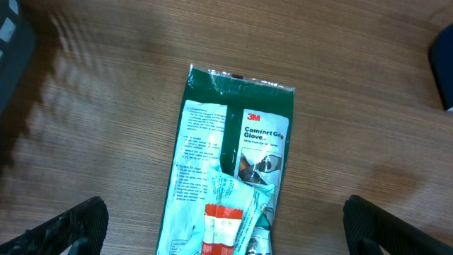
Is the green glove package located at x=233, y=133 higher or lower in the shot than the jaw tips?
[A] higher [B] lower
A
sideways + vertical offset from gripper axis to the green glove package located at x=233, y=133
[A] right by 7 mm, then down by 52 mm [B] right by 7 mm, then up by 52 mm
A
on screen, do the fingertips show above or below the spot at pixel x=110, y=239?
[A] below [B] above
B
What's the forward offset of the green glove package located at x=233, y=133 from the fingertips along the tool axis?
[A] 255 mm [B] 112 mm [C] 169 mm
C
